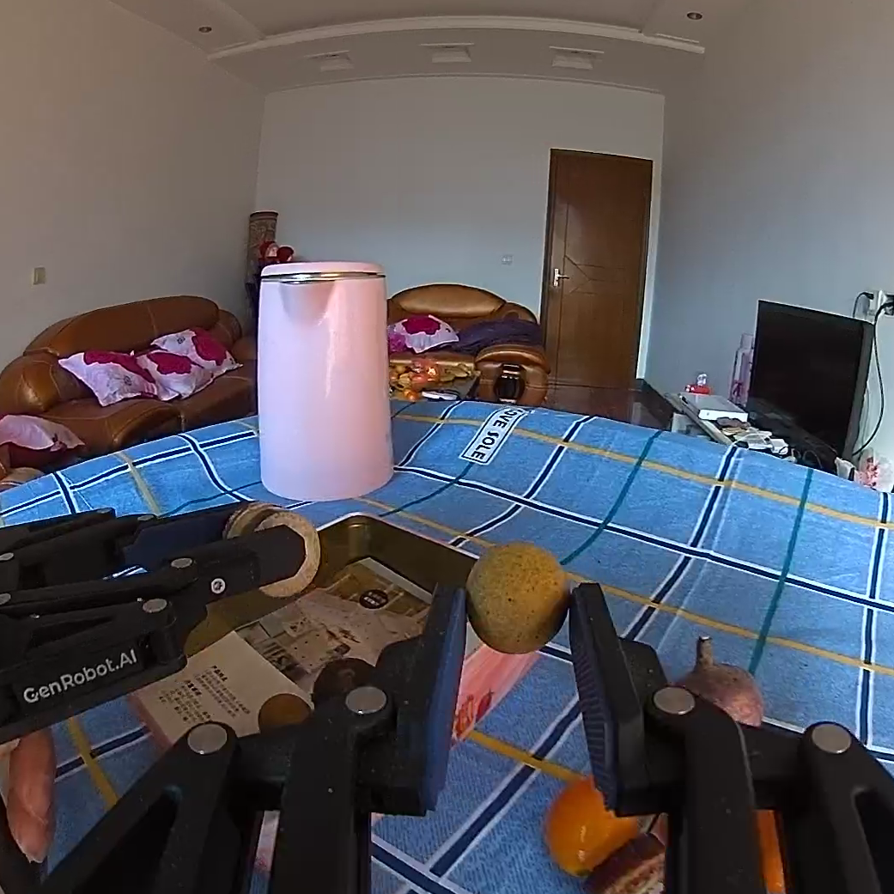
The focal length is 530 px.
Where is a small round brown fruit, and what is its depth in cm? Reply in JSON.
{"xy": [518, 586], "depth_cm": 11.6}
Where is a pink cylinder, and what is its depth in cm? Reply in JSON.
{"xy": [323, 314], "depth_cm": 41.4}
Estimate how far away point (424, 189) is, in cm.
391.4
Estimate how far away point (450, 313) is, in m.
3.81
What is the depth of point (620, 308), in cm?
438.6
